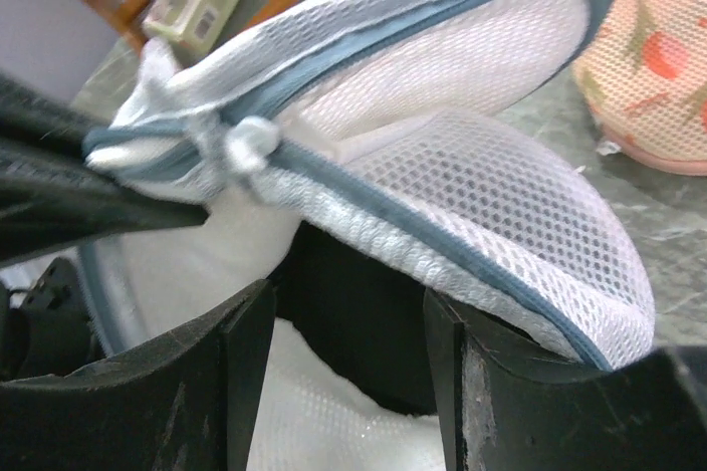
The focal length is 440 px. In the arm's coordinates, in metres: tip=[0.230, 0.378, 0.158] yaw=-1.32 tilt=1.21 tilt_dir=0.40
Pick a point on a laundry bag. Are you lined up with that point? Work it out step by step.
Laundry bag: at (678, 70)
Going straight down, the gripper lands at: (444, 334)
Gap right in the image ≈ 0.144 m
Gap up in the image ≈ 0.128 m
Image right, in the arm's axes = (cos(yaw), sin(yaw)) = (cos(-1.32), sin(-1.32)) = (0.248, -0.969)
Image up, in the arm's axes = (-sin(yaw), cos(yaw)) = (0.969, 0.248)
Move = gap right × image right + gap up × image up = 0.144 × (0.248, -0.969) + 0.128 × (0.969, 0.248) = (0.160, -0.108) m
Goal = tip + move = (0.230, 0.378) + (0.160, -0.108) = (0.390, 0.270) m
Distance to move = √(0.160² + (-0.108)²) = 0.193 m
Lined up (within 0.02 m)? 0.193 ≥ 0.02, so no
